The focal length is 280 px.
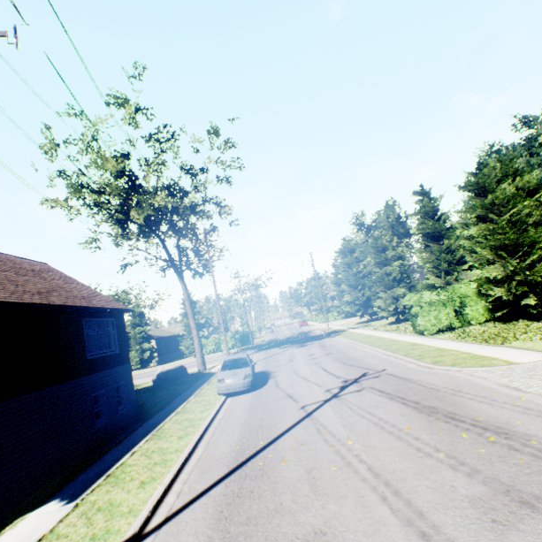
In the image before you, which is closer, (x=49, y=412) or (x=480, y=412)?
(x=480, y=412)

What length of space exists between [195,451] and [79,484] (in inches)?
120

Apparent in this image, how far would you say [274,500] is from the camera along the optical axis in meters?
5.19

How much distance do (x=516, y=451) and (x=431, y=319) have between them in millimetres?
14416

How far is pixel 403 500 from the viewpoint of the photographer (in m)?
4.44

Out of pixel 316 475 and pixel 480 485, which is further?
pixel 316 475

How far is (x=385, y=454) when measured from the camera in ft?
19.2

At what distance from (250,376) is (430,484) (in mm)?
10325

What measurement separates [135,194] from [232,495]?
849 inches

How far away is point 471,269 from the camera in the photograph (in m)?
24.4

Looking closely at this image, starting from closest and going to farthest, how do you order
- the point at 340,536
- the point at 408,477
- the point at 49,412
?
the point at 340,536 → the point at 408,477 → the point at 49,412

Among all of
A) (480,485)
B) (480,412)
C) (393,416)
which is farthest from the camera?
(393,416)

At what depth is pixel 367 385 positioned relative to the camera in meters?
10.8

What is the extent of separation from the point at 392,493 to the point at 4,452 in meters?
12.1

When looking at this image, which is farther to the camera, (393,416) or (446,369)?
(446,369)

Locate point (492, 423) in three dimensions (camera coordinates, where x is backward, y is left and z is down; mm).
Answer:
(-6101, -4839, 3330)

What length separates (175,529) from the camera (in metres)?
5.01

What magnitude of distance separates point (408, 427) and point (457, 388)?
2.89 m

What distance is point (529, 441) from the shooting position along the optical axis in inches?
204

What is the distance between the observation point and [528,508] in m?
3.78

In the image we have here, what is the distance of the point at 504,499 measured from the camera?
403 centimetres

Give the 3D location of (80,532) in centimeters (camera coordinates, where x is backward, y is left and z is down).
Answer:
(-534, 362, 500)

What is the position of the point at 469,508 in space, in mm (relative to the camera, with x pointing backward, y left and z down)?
(-4003, -2844, 3425)
